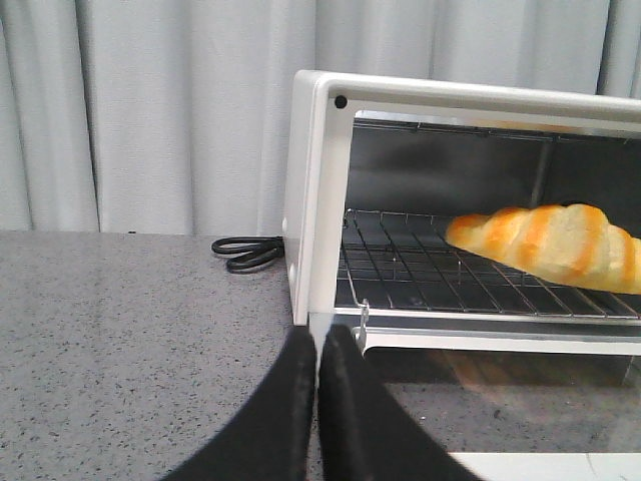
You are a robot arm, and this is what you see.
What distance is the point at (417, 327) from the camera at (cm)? 35.4 centimeters
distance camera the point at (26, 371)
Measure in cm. 34.7 centimeters
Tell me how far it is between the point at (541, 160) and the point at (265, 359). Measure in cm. 40.8 centimeters
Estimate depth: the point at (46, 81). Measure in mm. 563 millimeters
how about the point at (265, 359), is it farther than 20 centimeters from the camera Yes
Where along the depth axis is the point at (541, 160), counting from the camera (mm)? 587 millimeters
